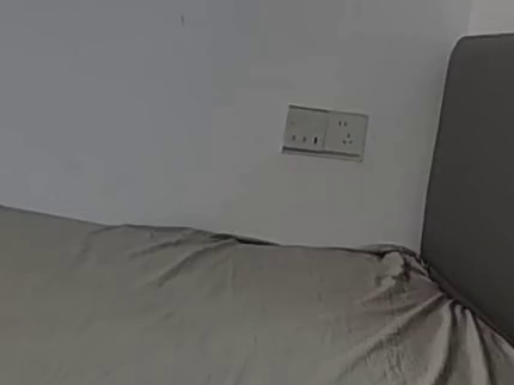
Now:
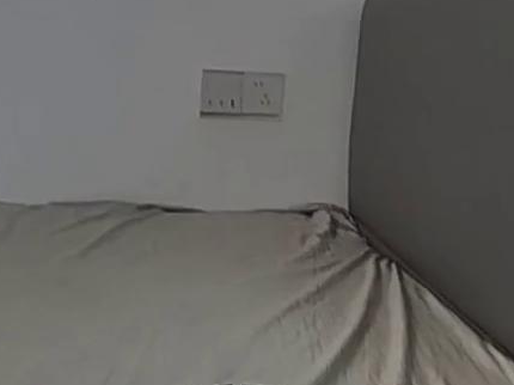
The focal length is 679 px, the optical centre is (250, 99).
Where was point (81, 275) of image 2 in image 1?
[164, 301]
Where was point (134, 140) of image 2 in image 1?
[214, 170]
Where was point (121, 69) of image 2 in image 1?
[207, 99]
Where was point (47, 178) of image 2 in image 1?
[123, 201]
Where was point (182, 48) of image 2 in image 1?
[269, 82]
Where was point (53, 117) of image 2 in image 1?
[135, 141]
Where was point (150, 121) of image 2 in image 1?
[231, 152]
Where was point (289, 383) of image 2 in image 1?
out of view
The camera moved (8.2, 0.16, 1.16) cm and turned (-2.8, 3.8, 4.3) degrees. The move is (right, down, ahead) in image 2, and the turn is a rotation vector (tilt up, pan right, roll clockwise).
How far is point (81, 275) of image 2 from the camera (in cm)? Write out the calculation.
In image 1: (164, 301)
Lens distortion: too large to triangulate
Depth by eye ~ 101.4 cm
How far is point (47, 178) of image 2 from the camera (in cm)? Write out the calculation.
In image 1: (123, 201)
Lens distortion: too large to triangulate
Depth by eye ~ 139.8 cm
